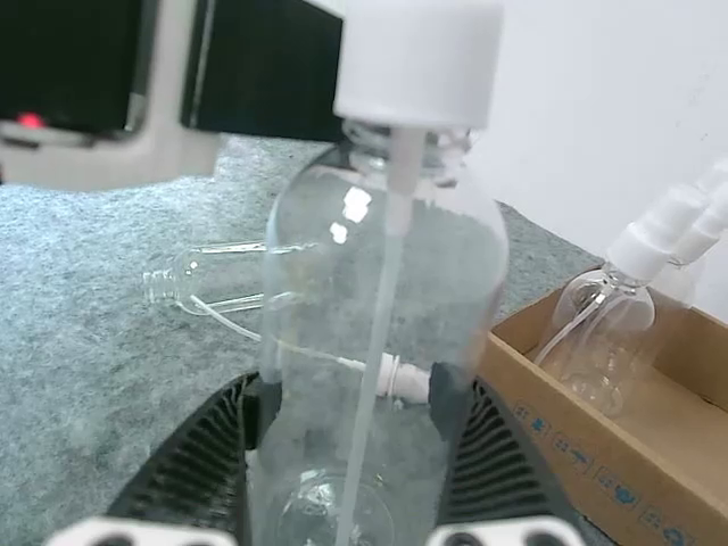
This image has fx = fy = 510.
1. distance camera point 135,167
Relative to the camera, point 135,167 sits at a depth of 79 millimeters.
2. Which one is less deep in the scene, point 72,266 or point 510,378?
In the comparison between point 72,266 and point 510,378, the closer to the camera is point 510,378.
3. How far are point 135,167 and point 510,378 from each other?
The vector from point 135,167 to point 510,378 has a length of 217 millimeters.
4. What's the camera depth reading for point 601,257?
Seen from the camera, point 601,257 lies at a depth of 499 millimeters.
